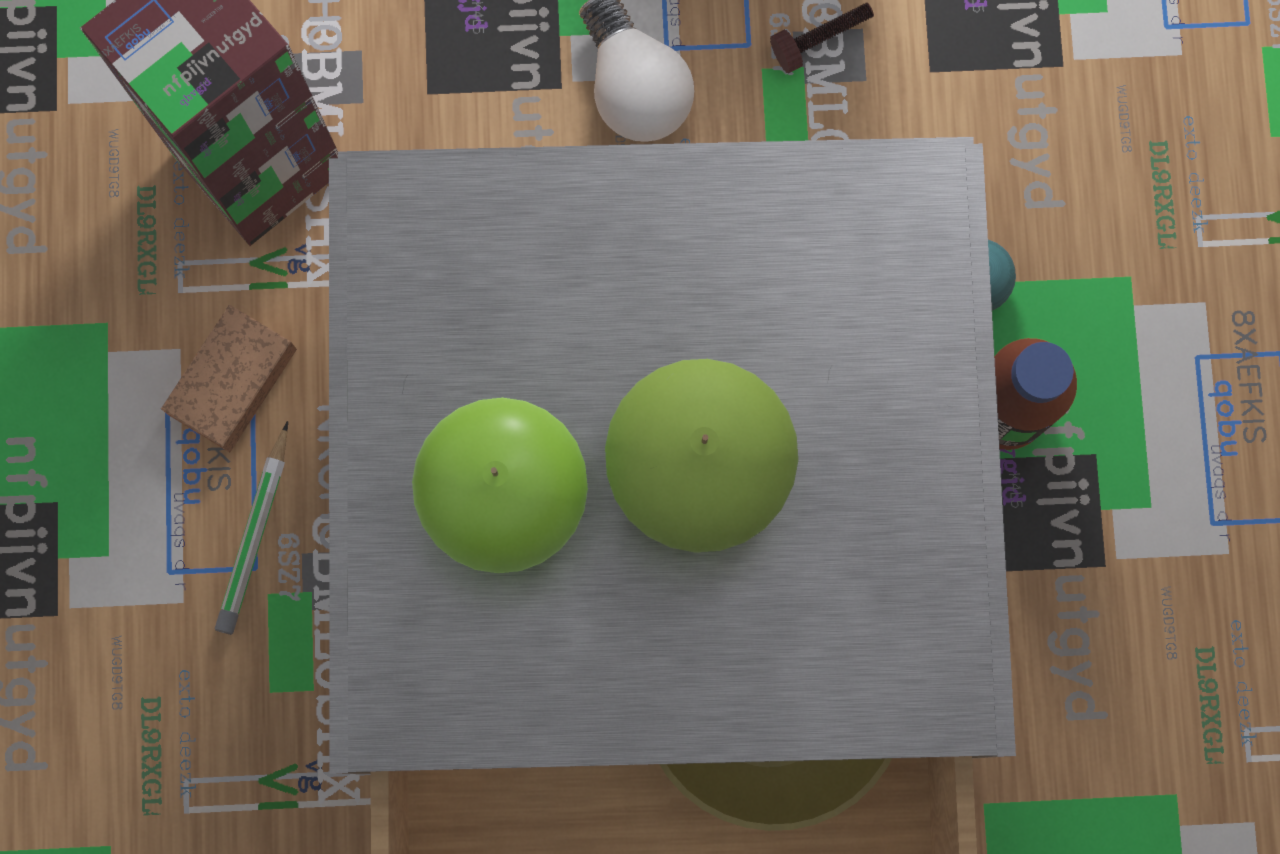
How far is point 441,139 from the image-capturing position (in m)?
1.23

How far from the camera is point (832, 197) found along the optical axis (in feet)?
3.17

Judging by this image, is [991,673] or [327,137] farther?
[327,137]

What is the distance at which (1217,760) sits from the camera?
3.849 ft

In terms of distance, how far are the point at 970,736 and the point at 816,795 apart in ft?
0.39

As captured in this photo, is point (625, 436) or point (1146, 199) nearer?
point (625, 436)

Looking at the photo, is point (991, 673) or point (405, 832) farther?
point (405, 832)

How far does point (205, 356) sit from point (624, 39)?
297 mm

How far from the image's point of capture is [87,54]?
48.74 inches

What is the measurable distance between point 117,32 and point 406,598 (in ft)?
1.04

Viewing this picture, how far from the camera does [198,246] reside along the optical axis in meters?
1.22

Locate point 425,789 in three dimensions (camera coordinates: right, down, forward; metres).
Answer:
(-0.106, 0.179, 1.038)

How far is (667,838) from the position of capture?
1.03 m

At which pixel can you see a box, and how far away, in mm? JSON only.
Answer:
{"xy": [221, 102], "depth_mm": 1019}

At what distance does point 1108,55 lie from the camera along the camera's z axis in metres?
1.24

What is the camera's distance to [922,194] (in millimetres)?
967

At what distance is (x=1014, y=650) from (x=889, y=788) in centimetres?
17.6

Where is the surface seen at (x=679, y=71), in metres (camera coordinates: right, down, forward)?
(0.022, -0.200, 1.187)
